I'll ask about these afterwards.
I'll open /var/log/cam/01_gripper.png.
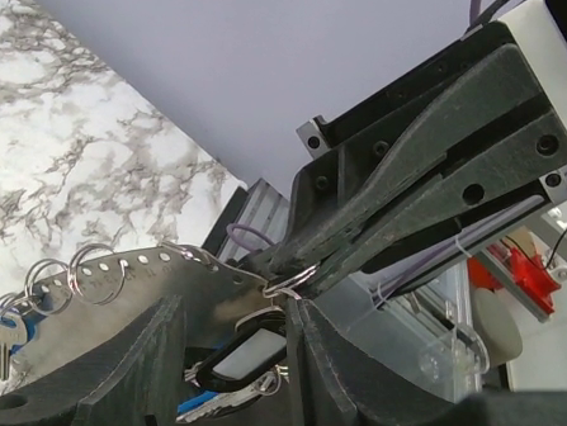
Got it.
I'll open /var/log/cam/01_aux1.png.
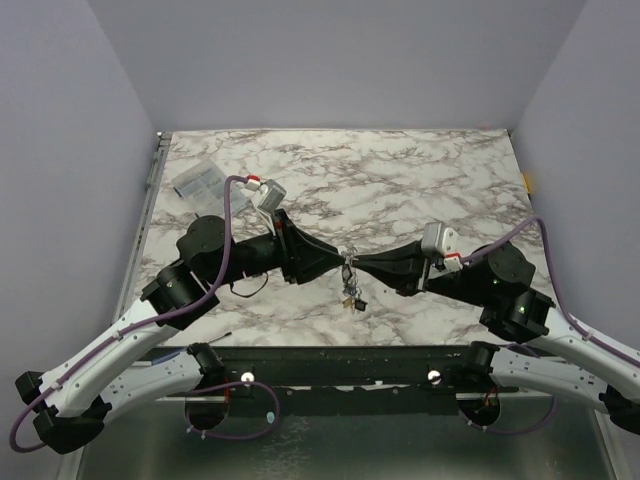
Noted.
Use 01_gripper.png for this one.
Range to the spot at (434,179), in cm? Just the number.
18.9
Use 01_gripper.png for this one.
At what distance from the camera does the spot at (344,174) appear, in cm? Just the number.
20.5
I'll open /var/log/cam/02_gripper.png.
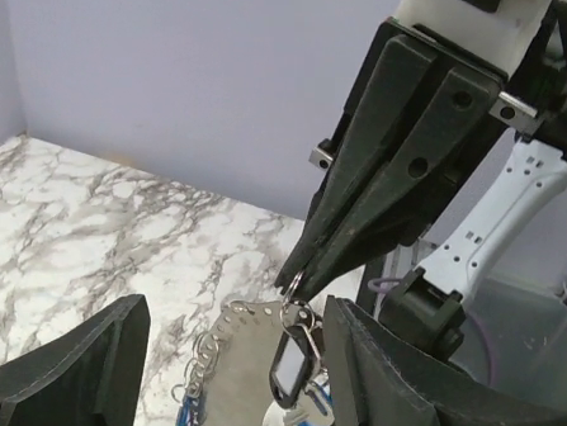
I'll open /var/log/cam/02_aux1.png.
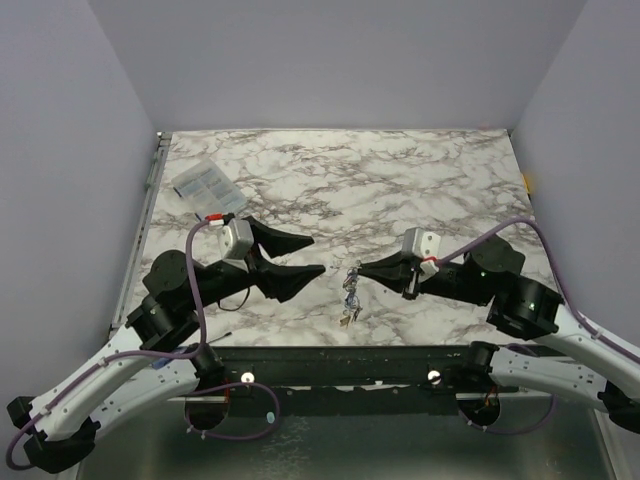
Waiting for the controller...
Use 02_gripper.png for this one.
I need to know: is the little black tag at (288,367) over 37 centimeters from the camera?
nope
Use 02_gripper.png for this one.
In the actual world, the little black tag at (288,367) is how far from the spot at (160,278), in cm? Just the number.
50.0
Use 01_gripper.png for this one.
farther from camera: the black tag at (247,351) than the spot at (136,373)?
yep
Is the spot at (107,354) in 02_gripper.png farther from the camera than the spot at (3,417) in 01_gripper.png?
yep
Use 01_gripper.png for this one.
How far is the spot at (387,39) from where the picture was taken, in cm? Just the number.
69.2
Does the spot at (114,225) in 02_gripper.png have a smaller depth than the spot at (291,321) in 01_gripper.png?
nope
